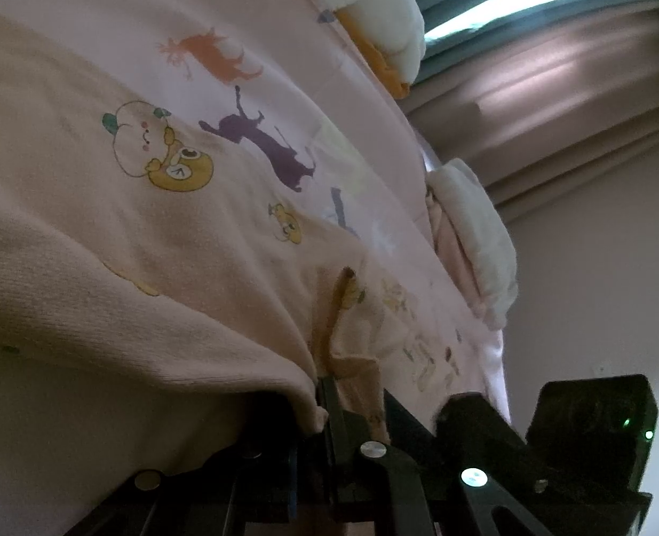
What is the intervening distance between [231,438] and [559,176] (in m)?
1.849

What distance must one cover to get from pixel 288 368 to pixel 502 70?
4.689 ft

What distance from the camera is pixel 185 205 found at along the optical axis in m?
0.103

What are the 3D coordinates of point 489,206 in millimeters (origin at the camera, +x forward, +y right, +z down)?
(582, 306, -123)

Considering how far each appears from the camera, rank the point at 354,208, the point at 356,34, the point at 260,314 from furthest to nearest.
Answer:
the point at 356,34 > the point at 354,208 > the point at 260,314

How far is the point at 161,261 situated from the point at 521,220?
1789 millimetres

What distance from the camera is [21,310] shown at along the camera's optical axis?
45 mm

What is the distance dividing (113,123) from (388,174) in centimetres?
36.8

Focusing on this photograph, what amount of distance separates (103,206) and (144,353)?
0.142 feet

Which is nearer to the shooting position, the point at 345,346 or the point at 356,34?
the point at 345,346

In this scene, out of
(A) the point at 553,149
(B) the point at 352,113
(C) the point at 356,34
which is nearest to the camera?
(B) the point at 352,113

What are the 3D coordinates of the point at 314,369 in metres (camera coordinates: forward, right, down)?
(0.118, -0.005, 0.037)

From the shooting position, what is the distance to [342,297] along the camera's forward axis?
0.523ft

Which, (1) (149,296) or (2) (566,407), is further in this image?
(2) (566,407)

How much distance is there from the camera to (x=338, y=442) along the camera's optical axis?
8.5 centimetres

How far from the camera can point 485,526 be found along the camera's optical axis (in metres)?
0.049

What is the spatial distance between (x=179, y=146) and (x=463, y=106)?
4.430 feet

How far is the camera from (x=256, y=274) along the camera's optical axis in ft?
0.381

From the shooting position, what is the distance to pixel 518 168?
135.0 centimetres

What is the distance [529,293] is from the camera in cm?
130.7

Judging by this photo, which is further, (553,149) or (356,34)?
(553,149)

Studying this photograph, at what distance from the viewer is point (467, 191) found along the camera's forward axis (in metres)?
0.520

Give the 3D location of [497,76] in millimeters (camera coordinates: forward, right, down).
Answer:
(1045, 672, -781)
